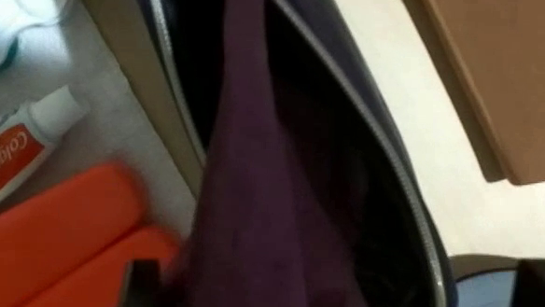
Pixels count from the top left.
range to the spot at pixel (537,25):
25.7cm
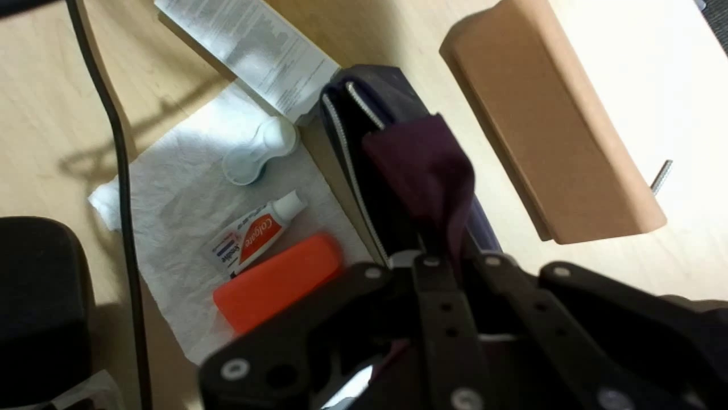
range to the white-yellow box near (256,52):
28.4cm
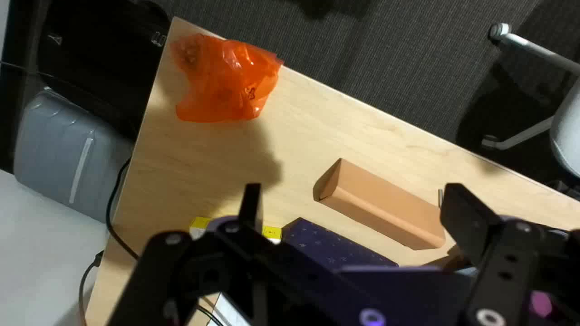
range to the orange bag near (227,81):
42.0cm
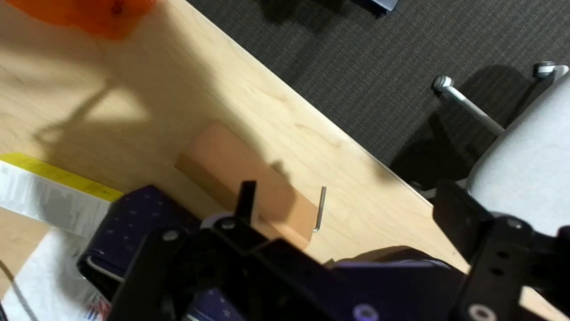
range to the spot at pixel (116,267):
27.4cm
